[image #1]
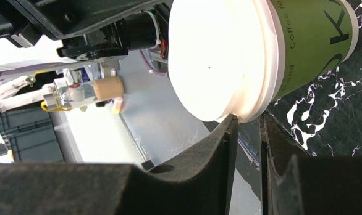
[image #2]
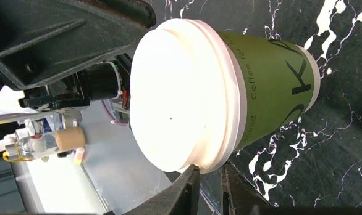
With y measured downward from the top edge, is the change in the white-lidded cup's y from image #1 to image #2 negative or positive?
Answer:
Positive
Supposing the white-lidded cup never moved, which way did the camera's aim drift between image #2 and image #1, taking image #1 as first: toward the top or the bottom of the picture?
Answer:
The top
